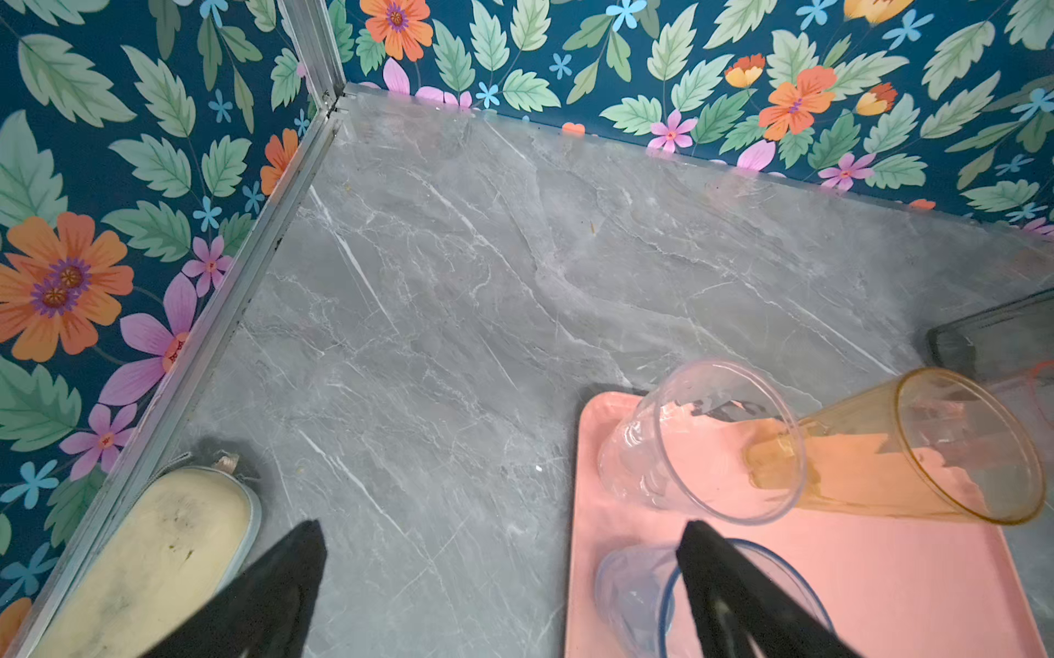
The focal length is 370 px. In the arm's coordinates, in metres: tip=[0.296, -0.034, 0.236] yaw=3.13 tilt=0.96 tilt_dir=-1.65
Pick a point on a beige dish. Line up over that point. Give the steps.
Beige dish: pixel (155, 565)
Where the gripper would land: (480, 540)
Gap right in the picture ≈ -0.201 m
Gap up in the picture ≈ -0.013 m
Picture right, in the arm's axes = (cos(yaw), sin(yaw)) = (cos(3.13), sin(3.13)) = (-1.000, 0.012)
Picture up, in the arm's axes = (-sin(yaw), cos(yaw)) = (-0.012, -1.000)
Move = gap right × picture right + gap up × picture up = -0.201 × (-1.000, 0.012) + (-0.013) × (-0.012, -1.000) = (0.201, 0.011) m
New position = tip + move = (0.296, -0.034) + (0.201, 0.011) = (0.497, -0.023) m
Distance to move = √(0.201² + 0.011²) = 0.201 m
Lined up already (within 0.02 m)? 0.201 ≥ 0.02, so no
